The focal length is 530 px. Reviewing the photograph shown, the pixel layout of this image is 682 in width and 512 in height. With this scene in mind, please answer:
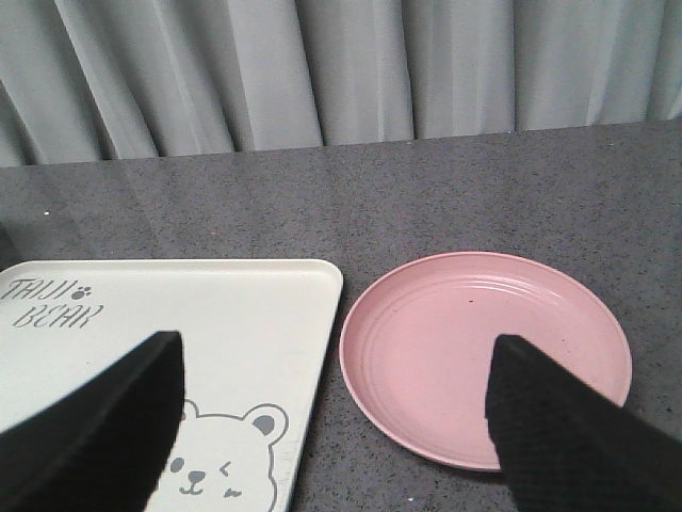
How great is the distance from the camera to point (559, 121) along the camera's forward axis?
0.691 m

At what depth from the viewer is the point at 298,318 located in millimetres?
457

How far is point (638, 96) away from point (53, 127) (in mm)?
804

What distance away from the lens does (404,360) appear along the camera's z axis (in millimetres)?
407

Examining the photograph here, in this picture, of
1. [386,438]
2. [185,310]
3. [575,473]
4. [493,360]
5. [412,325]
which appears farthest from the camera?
[185,310]

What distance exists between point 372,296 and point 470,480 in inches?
6.33

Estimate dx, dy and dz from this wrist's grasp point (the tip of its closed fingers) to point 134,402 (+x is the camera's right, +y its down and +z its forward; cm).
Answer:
(-3.5, -0.3, -3.0)

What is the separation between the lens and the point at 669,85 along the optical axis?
645 millimetres

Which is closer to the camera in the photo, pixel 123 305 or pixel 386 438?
pixel 386 438

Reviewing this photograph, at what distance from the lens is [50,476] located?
2.54 inches

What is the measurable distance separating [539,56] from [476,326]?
398 millimetres

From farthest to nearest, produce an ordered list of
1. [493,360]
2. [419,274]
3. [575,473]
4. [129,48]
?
1. [129,48]
2. [419,274]
3. [493,360]
4. [575,473]

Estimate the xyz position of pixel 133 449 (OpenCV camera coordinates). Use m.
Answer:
(-0.035, 0.036, 0.091)

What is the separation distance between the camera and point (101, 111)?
2.489 feet

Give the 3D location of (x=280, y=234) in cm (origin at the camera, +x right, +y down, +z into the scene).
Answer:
(-6.6, -0.8, 58.1)

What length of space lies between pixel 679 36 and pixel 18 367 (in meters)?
0.774

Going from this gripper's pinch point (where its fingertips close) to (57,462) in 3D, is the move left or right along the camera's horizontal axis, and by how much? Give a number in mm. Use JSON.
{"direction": "left", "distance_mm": 36}

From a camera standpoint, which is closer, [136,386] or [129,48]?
[136,386]

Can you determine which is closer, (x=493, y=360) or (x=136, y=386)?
(x=136, y=386)

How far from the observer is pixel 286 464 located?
0.352m

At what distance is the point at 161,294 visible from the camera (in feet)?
1.691

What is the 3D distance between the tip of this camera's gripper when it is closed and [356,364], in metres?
0.283

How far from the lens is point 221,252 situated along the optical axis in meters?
0.568

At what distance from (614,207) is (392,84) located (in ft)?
0.994

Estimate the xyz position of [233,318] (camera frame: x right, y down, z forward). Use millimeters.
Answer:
(-96, 69, 474)

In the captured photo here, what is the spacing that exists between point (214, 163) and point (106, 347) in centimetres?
34.8

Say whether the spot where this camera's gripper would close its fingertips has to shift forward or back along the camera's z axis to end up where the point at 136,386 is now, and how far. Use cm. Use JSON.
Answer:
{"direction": "back", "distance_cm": 2.9}
